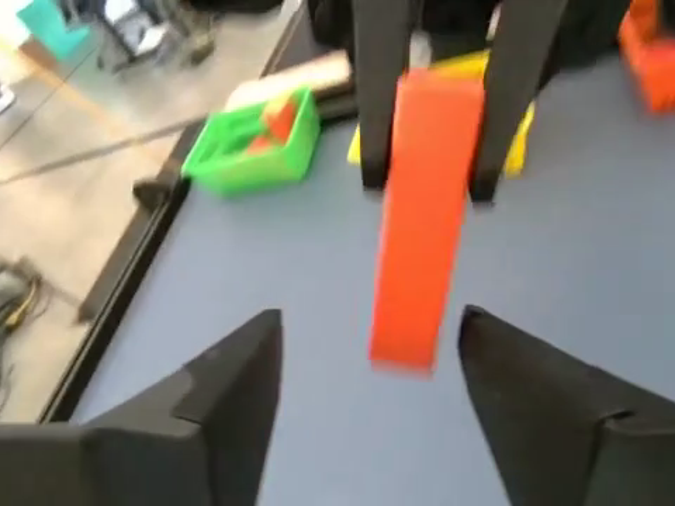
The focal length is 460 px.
horizontal and vertical TCP correction for the bright red-orange rectangular block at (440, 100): Right: 0.9 cm, up: 5.4 cm.
the green tray at (231, 170) lateral offset relative to the gripper: Left: 12.3 cm.
the green tray at (231, 170) forward separation from the jaw tips along the tool axis: 42.1 cm.
